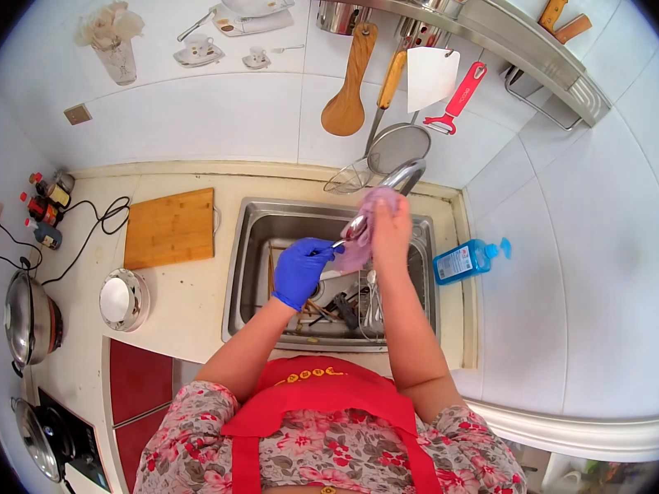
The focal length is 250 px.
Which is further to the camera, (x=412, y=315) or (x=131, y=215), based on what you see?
(x=131, y=215)

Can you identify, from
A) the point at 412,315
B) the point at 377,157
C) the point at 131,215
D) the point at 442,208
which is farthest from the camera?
the point at 442,208

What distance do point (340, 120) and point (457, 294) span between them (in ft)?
2.03

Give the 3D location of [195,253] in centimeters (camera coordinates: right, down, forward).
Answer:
(-38.8, 1.9, 66.4)

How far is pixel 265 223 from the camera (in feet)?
2.68

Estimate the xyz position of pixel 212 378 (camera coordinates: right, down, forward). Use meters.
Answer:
(-0.183, 0.204, 0.326)

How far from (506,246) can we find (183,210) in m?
0.91

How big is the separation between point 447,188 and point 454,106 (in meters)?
0.53

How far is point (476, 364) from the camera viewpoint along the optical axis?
23.60 inches

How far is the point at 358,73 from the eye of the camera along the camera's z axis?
11.82 inches

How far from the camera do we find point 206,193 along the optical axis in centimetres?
72.4

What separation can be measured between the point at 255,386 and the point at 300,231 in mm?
660

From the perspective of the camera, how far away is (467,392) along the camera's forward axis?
23.59 inches

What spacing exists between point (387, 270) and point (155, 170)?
804mm

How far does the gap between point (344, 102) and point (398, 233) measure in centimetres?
22.1

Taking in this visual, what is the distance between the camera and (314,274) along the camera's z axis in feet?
1.23

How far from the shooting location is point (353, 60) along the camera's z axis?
28.0cm

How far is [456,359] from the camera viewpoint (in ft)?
2.18

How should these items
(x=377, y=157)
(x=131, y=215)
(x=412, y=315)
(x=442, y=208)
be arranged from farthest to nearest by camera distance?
(x=442, y=208) > (x=131, y=215) > (x=377, y=157) > (x=412, y=315)

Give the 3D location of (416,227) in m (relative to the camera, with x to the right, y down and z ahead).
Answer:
(0.286, -0.066, 0.797)

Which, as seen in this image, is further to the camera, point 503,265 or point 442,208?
point 442,208

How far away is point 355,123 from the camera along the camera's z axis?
0.40 metres

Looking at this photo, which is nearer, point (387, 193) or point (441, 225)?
point (387, 193)
